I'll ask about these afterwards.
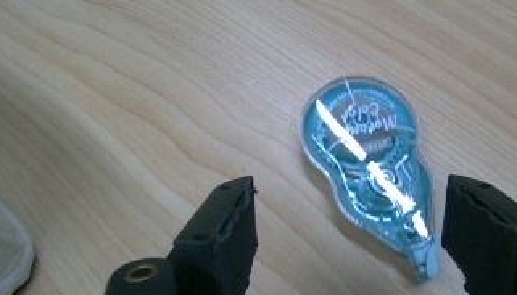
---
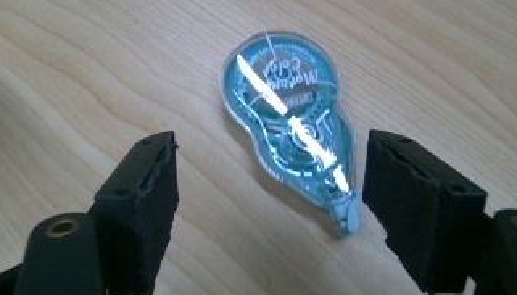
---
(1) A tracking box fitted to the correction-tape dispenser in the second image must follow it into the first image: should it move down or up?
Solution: Down.
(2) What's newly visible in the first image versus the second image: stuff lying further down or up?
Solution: Up.
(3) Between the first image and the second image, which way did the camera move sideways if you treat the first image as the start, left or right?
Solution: Right.
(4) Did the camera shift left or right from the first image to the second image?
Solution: Right.
